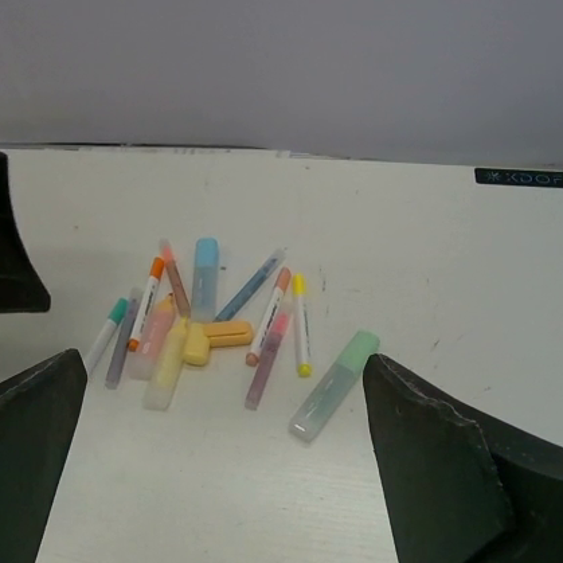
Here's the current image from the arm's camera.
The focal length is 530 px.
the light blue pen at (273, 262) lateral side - Right
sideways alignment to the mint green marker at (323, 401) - 7.2 centimeters to the right
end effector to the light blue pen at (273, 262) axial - 31.8 centimeters
